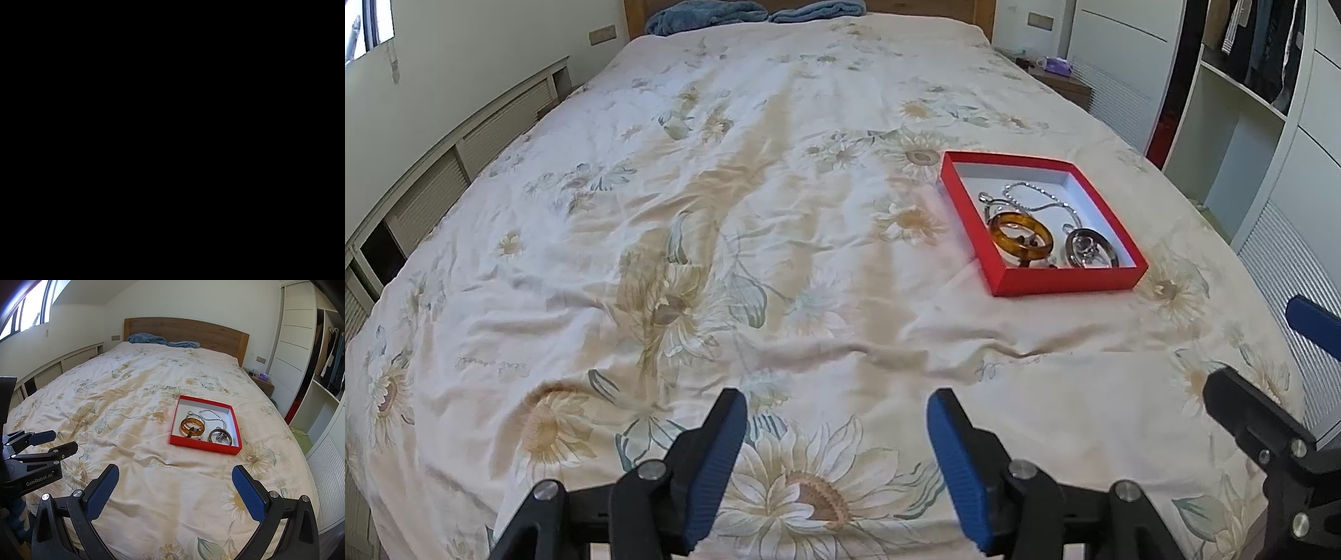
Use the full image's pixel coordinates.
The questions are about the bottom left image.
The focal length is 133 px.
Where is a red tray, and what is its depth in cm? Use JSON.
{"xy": [202, 447], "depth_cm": 34.9}
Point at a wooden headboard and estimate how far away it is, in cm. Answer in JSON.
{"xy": [187, 332], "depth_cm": 150.1}
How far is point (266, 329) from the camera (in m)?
1.223
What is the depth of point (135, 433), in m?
0.376
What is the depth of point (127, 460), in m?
0.301
